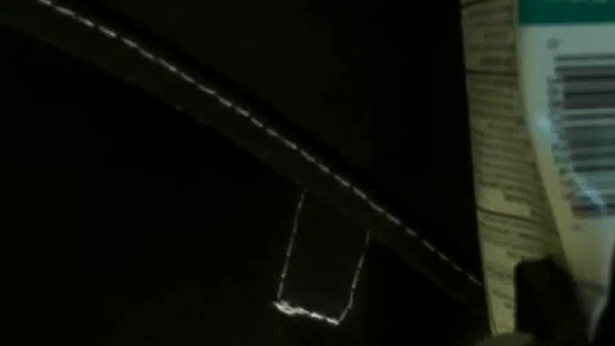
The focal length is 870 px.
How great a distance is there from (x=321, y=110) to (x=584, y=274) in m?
0.077

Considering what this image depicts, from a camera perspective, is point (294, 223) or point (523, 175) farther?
point (294, 223)

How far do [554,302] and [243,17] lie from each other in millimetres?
92

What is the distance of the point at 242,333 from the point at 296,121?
78mm

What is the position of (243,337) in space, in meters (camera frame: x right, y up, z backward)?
(-0.018, -0.047, -0.252)

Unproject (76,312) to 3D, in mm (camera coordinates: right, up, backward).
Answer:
(-59, -37, -233)

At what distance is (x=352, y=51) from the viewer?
0.647 ft

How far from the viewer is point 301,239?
25.6cm

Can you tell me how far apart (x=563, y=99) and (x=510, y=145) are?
0.019m

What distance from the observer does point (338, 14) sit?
0.193m

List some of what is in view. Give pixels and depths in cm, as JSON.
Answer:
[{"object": "small white box", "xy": [597, 100], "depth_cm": 14.8}, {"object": "shopping bag", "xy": [102, 254], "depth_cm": 23.4}]

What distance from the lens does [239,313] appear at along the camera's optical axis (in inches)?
9.88

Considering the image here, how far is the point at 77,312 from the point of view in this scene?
23.3 cm

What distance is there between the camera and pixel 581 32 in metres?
0.146

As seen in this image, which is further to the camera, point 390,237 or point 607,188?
point 390,237

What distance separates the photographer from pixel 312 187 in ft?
0.692

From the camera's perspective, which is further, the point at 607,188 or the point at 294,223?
the point at 294,223

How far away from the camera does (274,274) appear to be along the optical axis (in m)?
0.255
